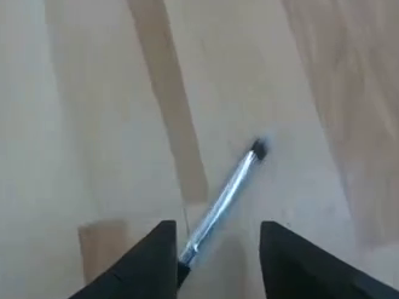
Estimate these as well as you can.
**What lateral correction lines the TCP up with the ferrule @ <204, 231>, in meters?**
The sideways correction needed to align the end effector with the ferrule @ <204, 231> is 0.003 m to the left.

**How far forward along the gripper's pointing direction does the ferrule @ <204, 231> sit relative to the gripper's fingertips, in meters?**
Moving straight along its axis, the tool tip reaches the level of the ferrule @ <204, 231> after 0.015 m.

